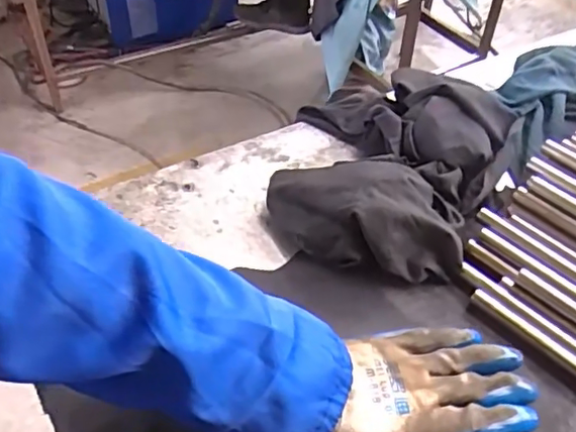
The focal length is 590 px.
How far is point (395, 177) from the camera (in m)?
0.530
